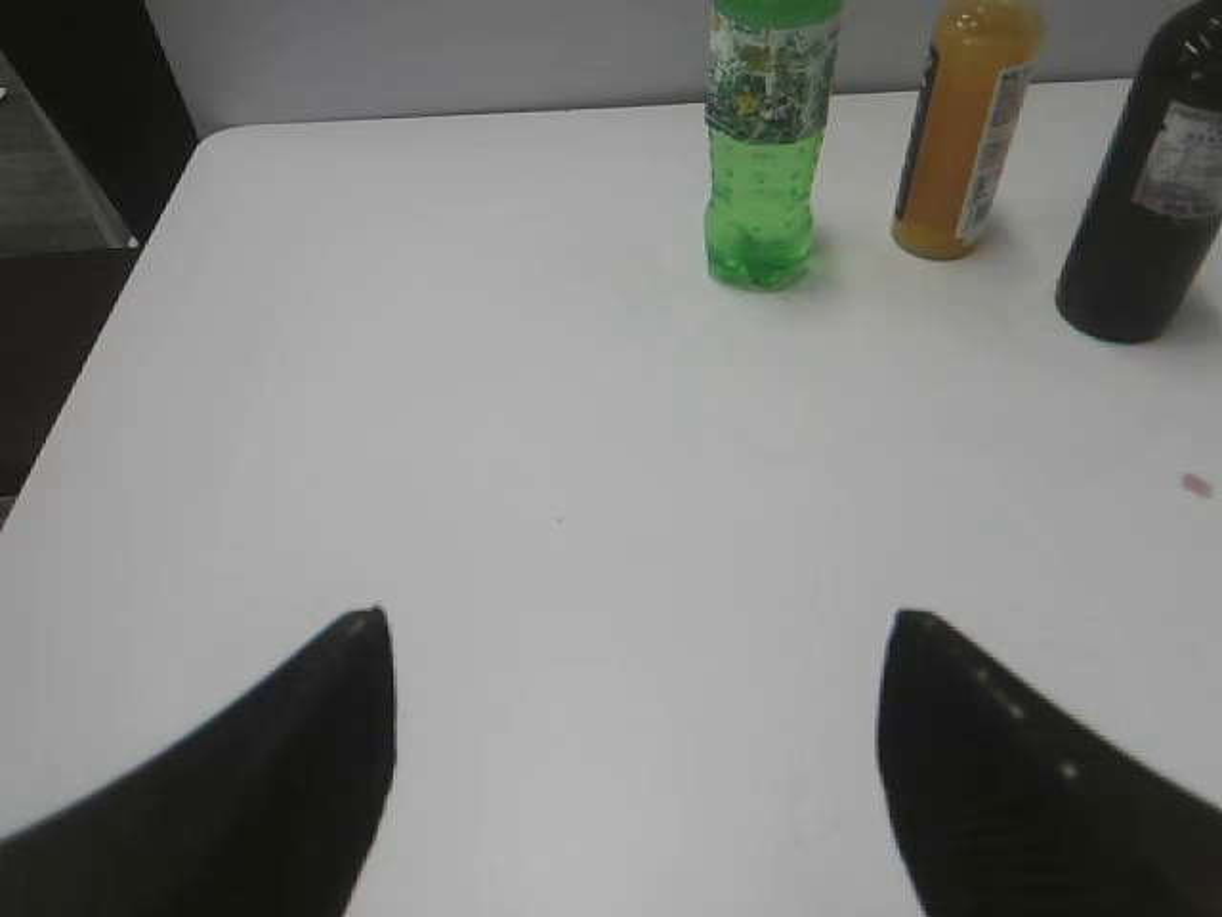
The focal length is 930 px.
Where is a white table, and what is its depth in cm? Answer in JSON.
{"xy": [478, 384], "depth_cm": 49.8}
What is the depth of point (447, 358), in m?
0.514
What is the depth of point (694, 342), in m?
0.511
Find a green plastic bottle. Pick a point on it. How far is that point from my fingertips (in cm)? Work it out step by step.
Where the fingertips would meet: at (634, 685), depth ≈ 12.0 cm
Green plastic bottle: at (768, 144), depth ≈ 47.3 cm
Forward = object depth − fingertip depth = 47.3 − 12.0 = 35.3 cm
Right of the fingertips ≈ 7.4 cm
Down from the fingertips ≈ -17.7 cm
Distance = √(forward² + right² + down²) = √(35.3² + 7.4² + (-17.7)²) = 40.2 cm
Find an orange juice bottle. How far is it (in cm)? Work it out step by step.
Pixel: (970, 130)
Edges: (917, 111), (1010, 139)
Apparent size = √((1010 − 917)² + (139 − 111)²) = 97 px
Physical size ≈ 4.9 cm
Distance = focal length × physical size ÷ apparent size = 930 × 4.9 ÷ 97 = 47.0 cm
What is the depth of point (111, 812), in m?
0.074
